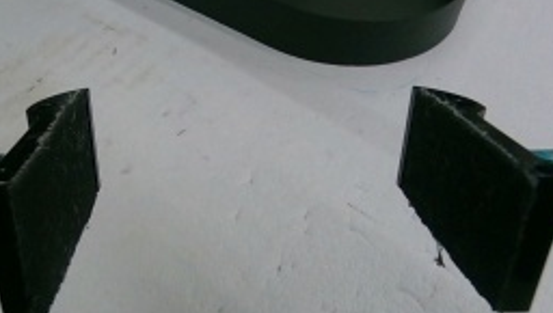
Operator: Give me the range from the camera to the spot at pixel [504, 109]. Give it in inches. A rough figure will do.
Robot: It's 10 in away.
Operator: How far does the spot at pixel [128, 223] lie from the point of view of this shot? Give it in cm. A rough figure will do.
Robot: Depth: 19 cm.
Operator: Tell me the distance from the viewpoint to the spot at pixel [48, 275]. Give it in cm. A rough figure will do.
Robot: Looks like 8 cm.
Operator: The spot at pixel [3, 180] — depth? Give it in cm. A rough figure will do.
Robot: The depth is 7 cm.
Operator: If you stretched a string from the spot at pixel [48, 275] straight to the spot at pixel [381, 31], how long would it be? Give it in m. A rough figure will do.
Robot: Close to 0.21 m.
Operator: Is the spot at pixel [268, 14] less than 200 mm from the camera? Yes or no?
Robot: No
